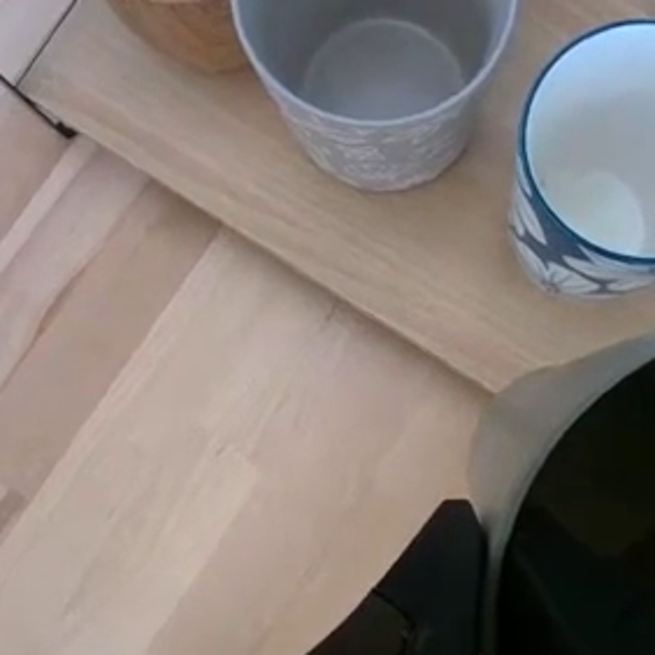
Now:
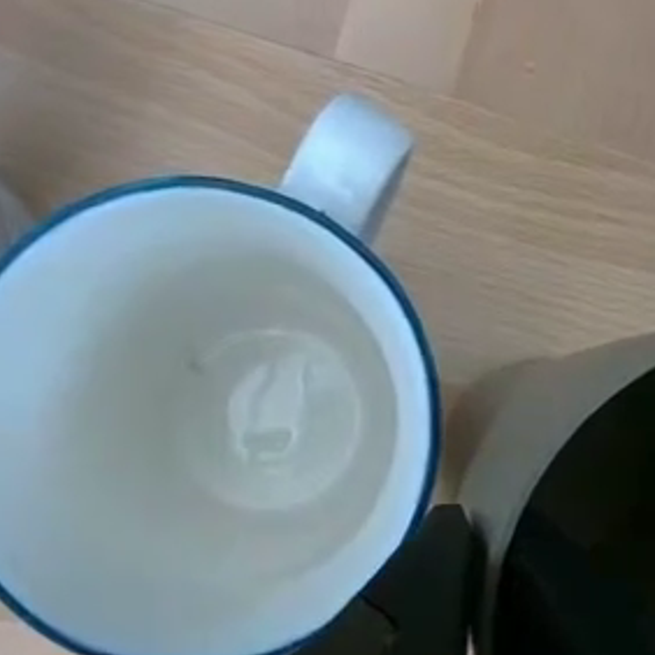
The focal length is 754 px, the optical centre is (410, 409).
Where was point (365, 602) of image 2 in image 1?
on the gripper
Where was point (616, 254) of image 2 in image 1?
out of view
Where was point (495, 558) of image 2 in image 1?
on the gripper
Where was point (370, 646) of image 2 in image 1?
on the gripper
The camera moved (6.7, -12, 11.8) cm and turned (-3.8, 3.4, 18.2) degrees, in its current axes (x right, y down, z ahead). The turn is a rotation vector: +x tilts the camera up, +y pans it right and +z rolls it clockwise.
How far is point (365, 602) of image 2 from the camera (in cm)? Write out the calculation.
Match in image 1: it moves with the camera, so can't triangulate
Depth by eye ≈ 7.3 cm
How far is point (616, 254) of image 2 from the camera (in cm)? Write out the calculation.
Match in image 1: out of view, so can't triangulate
Depth by eye ≈ 24.2 cm
